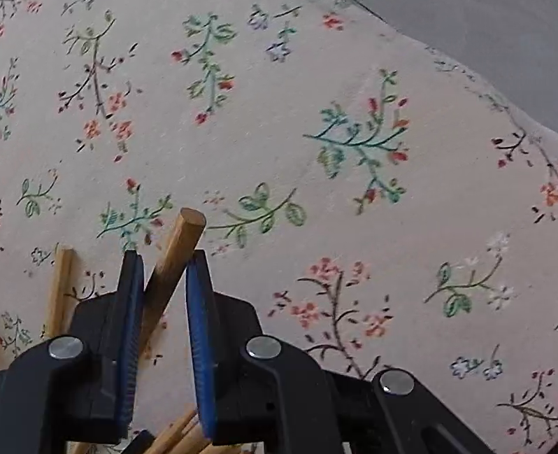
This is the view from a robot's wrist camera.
Measured from the camera, the point at (425,254) is 16.9 cm away.
Weighing the point at (122,7) against the point at (387,208) for camera distance, the nearer is the point at (387,208).
The distance between the lens and the point at (90,32) is 20.3 cm.
Relative to the camera, the point at (238,52) sits at a depth of 18.5 cm.
The point at (394,74) lies at roughly 16.8 cm from the camera.
From the lens, the point at (367,266) is about 17.4 cm away.
